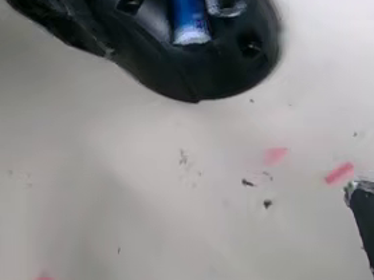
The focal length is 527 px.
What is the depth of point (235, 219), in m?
0.150
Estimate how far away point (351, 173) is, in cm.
15.3
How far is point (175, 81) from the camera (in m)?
0.179
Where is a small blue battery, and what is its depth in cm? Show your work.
Pixel: (187, 9)
Opposite edges: (169, 12), (204, 8)
Span in pixels = √((204 − 169)² + (12 − 8)²) = 35 px
Real span ≈ 1.2 cm
Distance = focal length × real span / span in pixels = 527 × 1.2 / 35 = 18.1 cm
